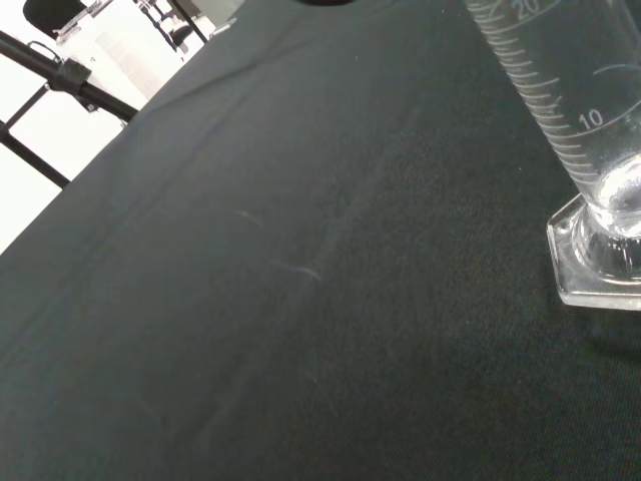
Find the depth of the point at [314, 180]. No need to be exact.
approximately 315 mm
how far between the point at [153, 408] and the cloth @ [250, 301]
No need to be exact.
approximately 59 mm
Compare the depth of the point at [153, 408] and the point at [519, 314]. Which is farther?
the point at [153, 408]
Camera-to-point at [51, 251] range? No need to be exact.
approximately 517 mm
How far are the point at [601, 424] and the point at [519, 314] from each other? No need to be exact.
approximately 42 mm
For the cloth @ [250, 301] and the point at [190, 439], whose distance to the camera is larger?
the cloth @ [250, 301]
